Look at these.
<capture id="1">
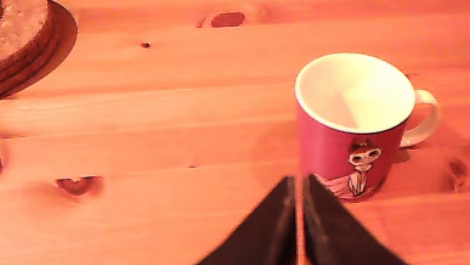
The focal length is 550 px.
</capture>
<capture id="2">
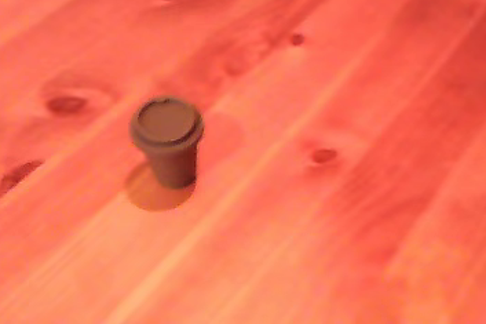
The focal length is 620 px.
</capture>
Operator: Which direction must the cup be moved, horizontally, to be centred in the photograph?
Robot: Right.
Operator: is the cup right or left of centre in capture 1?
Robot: Right.
